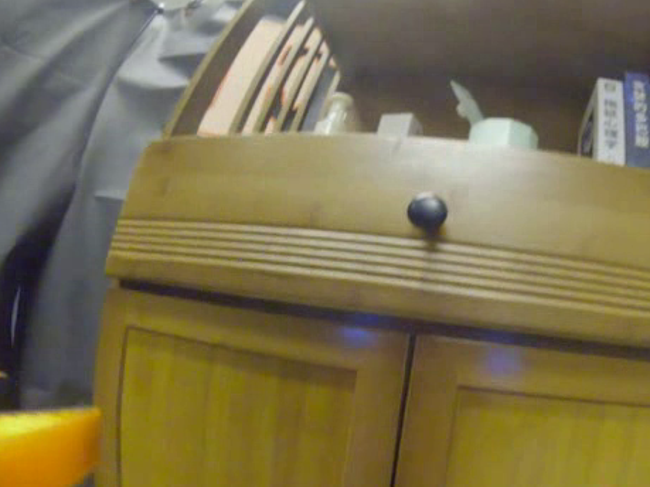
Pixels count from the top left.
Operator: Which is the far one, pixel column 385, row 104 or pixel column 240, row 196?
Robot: Pixel column 385, row 104.
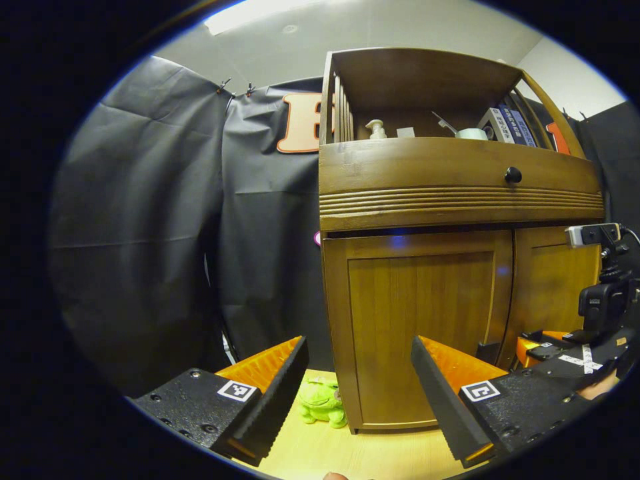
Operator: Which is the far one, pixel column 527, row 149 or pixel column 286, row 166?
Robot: Pixel column 286, row 166.
